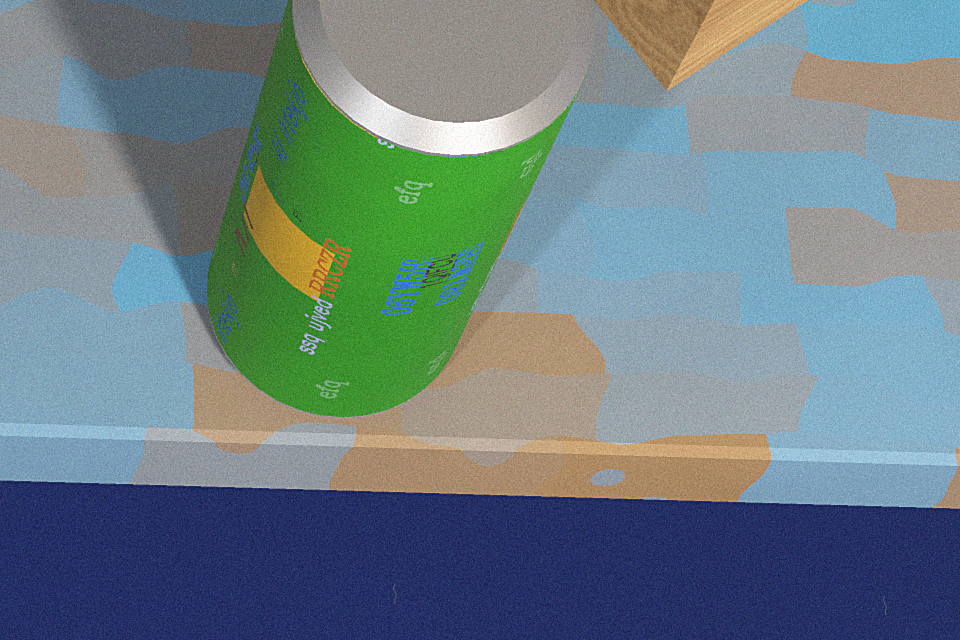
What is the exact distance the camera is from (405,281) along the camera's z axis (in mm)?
663

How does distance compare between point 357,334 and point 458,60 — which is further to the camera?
point 357,334

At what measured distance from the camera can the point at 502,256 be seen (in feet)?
2.467

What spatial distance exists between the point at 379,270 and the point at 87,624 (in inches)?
36.06

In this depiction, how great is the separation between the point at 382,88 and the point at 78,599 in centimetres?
97.0

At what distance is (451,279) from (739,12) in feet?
0.400

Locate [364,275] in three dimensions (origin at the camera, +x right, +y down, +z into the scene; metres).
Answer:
(-0.021, -0.008, 0.661)

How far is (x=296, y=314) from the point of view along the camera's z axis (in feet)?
2.253

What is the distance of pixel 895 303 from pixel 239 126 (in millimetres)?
144

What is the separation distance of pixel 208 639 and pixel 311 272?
2.972 ft

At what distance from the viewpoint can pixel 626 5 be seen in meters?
0.768

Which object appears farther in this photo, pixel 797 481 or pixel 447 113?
pixel 797 481

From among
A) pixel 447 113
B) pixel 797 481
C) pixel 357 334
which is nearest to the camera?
pixel 447 113

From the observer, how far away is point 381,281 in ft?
2.174

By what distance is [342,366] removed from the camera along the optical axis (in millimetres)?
701

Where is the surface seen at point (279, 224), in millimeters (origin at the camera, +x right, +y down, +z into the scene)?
(-37, -18, 663)

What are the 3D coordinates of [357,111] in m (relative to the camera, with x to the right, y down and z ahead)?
(-0.021, -0.035, 0.611)

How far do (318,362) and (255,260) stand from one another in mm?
28

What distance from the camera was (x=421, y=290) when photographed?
66.8 centimetres

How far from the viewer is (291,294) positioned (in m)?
0.681

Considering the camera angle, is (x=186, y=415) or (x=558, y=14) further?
(x=186, y=415)

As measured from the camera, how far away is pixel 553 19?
0.622 metres

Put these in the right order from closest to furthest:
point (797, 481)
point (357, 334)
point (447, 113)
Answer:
point (447, 113), point (357, 334), point (797, 481)
